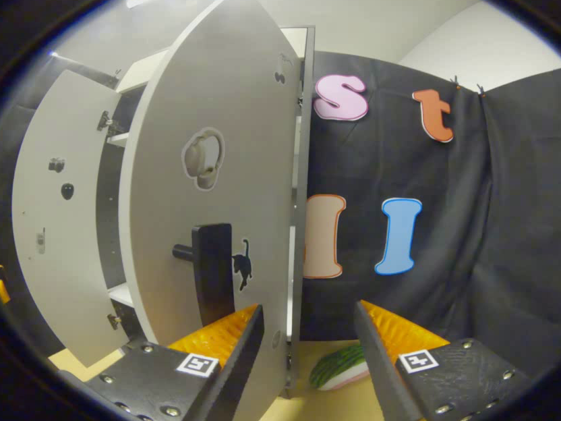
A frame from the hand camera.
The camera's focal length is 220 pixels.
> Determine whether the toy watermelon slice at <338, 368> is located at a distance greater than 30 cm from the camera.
Yes
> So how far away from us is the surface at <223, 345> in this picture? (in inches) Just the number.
3.5
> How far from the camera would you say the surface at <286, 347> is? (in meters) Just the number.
0.336
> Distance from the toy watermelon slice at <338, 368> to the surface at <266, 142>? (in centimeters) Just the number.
64.4
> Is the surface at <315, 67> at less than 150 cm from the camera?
Yes
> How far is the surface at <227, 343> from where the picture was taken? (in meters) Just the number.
0.091
